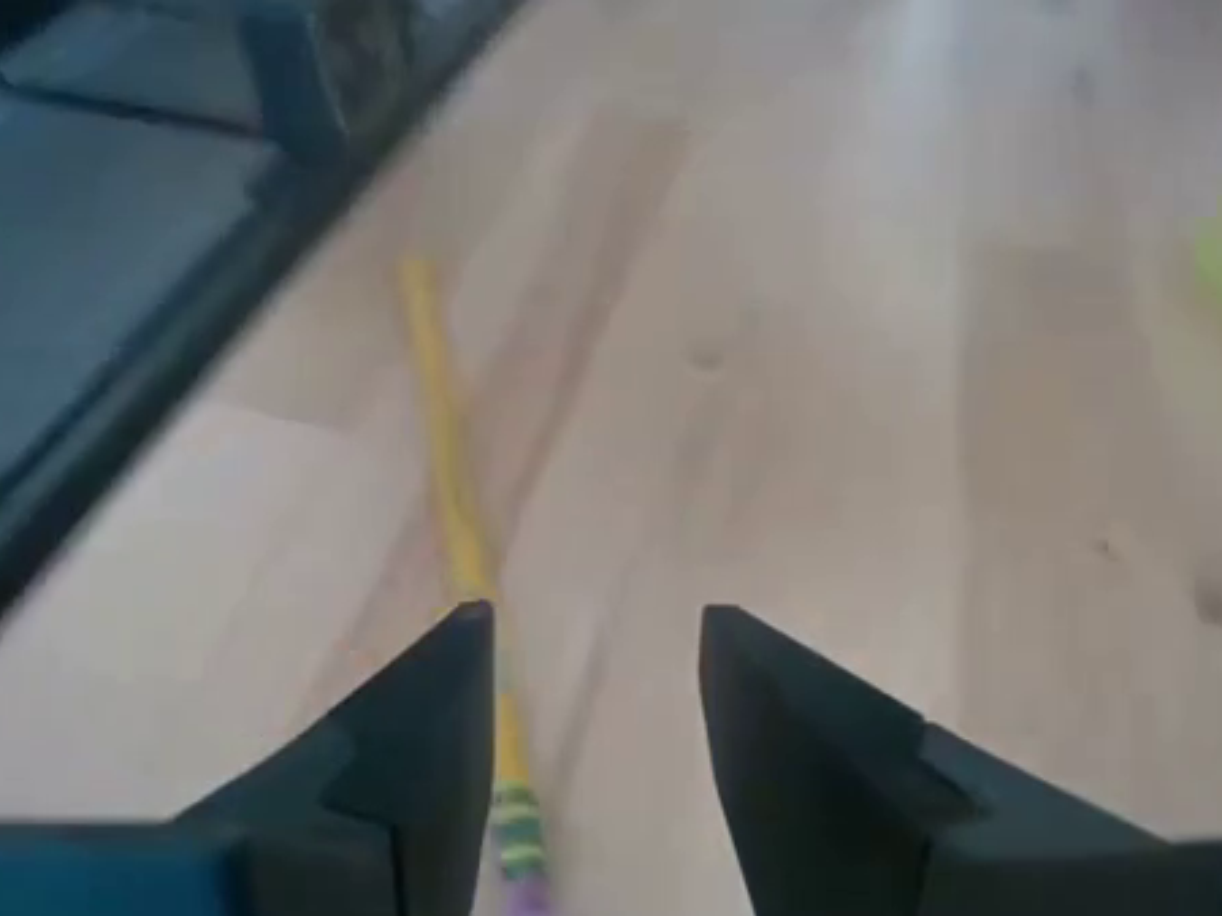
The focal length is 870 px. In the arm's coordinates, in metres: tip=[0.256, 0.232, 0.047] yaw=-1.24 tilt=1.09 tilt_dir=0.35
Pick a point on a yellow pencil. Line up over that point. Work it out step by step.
Yellow pencil: at (518, 838)
Spot straight below the gripper: (594, 809)
Error right in the picture ~ -0.013 m
Error up in the picture ~ -0.006 m
Picture right, in the arm's axes = (cos(yaw), sin(yaw)) = (cos(-1.24), sin(-1.24)) = (0.325, -0.946)
Picture up, in the arm's axes = (-sin(yaw), cos(yaw)) = (0.946, 0.325)
Move = error right * picture right + error up * picture up = -0.013 * (0.325, -0.946) + (-0.006) * (0.946, 0.325) = (-0.010, 0.010) m
New position = tip + move = (0.256, 0.232) + (-0.010, 0.010) = (0.246, 0.242) m
Distance to move = sqrt((-0.010)**2 + 0.010**2) = 0.014 m
Lined up already (within 0.02 m)? 0.014 < 0.02, so yes
